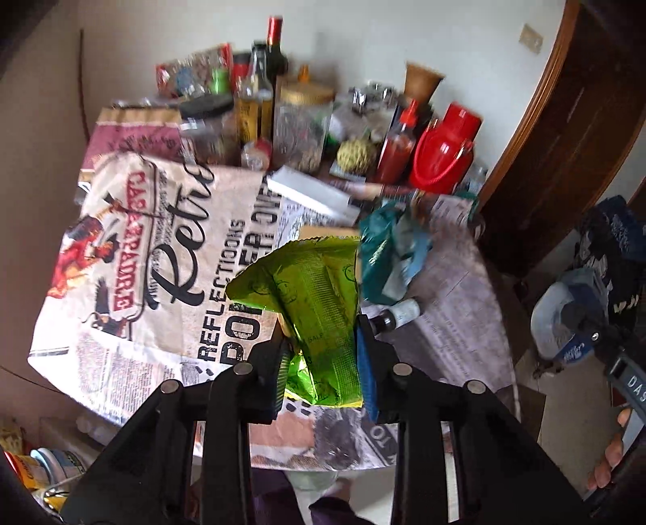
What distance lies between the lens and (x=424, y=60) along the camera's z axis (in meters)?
0.464

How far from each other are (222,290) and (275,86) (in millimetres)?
402

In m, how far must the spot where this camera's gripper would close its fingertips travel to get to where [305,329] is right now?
0.030

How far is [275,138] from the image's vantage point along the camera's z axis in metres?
0.402

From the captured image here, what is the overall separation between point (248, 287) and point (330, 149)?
18.42 inches

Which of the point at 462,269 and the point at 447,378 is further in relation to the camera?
the point at 462,269

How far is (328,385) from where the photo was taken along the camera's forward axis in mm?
103

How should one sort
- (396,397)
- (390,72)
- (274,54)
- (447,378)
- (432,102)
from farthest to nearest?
(432,102) → (390,72) → (274,54) → (447,378) → (396,397)

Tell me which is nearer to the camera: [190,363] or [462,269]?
[190,363]

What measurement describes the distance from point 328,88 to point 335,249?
37.9 cm

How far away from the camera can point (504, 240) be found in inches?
57.82

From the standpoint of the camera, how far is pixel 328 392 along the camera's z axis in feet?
0.340

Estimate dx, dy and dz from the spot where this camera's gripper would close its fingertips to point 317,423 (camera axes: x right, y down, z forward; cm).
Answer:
(-0.6, 13.5, 8.8)

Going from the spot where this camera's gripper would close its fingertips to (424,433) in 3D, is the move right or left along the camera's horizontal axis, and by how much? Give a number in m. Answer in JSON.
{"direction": "right", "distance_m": 0.026}

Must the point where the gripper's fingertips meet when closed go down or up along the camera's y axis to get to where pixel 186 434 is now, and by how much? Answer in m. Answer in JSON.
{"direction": "down", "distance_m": 0.017}

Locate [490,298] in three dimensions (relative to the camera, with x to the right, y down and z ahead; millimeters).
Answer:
(276, 62, 339)

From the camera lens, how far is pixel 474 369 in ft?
0.876

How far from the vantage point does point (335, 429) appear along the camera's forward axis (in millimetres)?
216

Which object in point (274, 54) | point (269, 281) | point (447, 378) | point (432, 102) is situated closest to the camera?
point (269, 281)

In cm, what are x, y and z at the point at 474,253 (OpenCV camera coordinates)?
(27.6, -1.4, 39.4)

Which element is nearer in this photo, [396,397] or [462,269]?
[396,397]

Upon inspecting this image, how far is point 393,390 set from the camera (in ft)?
0.228

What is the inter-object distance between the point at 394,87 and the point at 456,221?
424mm

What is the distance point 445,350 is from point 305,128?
15.70 inches

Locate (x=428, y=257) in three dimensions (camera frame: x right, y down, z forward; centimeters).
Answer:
(16.5, -0.5, 36.9)

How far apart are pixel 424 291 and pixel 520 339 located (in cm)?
62.2

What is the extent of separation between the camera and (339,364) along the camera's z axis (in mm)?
104
